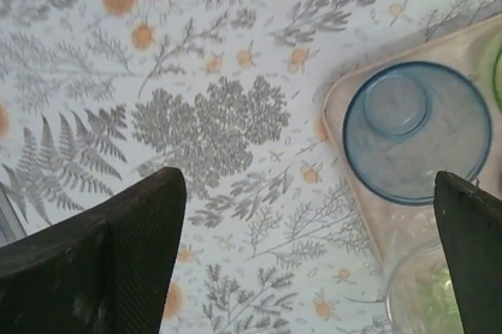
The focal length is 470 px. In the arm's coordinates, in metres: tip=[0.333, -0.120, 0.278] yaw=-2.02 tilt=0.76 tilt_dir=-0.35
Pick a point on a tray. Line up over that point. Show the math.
Tray: pixel (454, 49)
Spot straight below the gripper: (338, 107)
Gap right in the picture ≈ 0.095 m
Gap up in the picture ≈ 0.049 m
Picture right, in the arm's axes = (cos(yaw), sin(yaw)) = (cos(-2.02), sin(-2.02)) = (-0.434, -0.901)
Picture up, in the arm's axes = (-sin(yaw), cos(yaw)) = (0.901, -0.434)
Move = gap right × picture right + gap up × picture up = 0.095 × (-0.434, -0.901) + 0.049 × (0.901, -0.434) = (0.003, -0.107) m
New position = tip + move = (0.333, -0.120) + (0.003, -0.107) = (0.336, -0.227) m
Distance to move = √(0.003² + (-0.107)²) = 0.107 m
Lined up before the move (within 0.02 m)? 0.107 ≥ 0.02, so no
